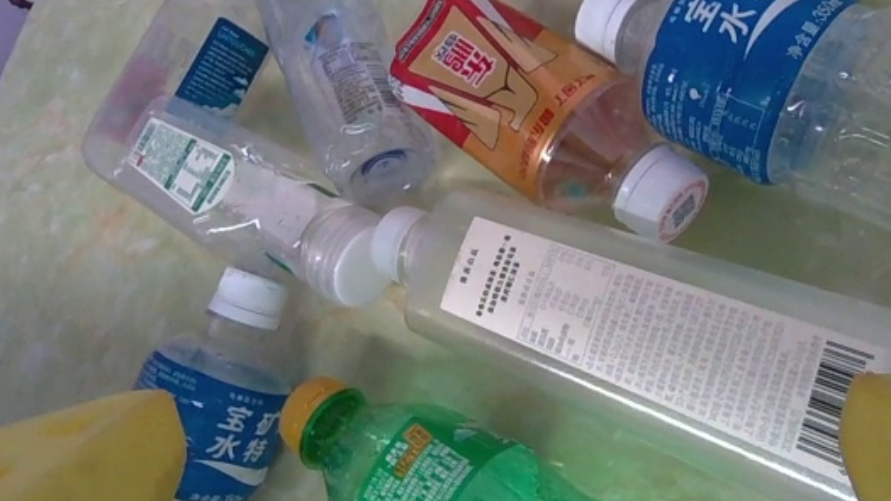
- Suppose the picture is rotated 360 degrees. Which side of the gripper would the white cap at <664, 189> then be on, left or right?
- right
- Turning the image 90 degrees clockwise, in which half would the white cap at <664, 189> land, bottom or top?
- bottom
